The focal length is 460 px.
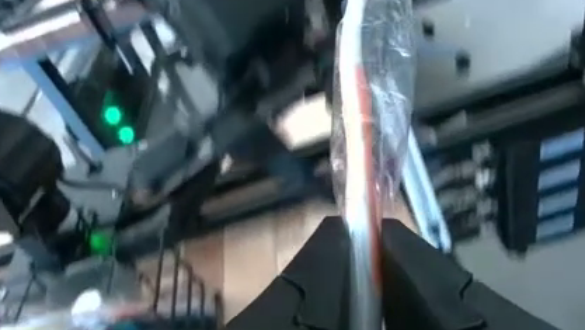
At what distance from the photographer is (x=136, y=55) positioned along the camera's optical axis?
2.061 metres

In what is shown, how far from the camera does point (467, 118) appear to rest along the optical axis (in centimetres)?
45.6

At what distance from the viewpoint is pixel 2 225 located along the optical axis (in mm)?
433

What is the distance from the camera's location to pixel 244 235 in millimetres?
455

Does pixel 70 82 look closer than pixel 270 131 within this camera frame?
No

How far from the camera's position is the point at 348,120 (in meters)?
0.107

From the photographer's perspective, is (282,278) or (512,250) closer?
(282,278)

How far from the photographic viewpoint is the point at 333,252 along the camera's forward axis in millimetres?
86

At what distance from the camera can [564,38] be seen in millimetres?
1941

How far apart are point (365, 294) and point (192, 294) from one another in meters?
0.338

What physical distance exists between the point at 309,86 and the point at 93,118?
4.969 feet

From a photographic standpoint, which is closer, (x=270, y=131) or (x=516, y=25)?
(x=270, y=131)

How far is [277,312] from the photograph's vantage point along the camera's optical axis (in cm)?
6.4

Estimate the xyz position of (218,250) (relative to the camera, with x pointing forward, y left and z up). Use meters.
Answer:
(0.451, 0.072, -0.084)

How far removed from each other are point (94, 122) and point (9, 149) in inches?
49.73

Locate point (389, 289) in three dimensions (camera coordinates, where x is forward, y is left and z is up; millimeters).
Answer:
(89, -19, -25)

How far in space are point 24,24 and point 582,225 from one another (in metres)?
1.405

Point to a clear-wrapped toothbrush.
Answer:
(368, 79)
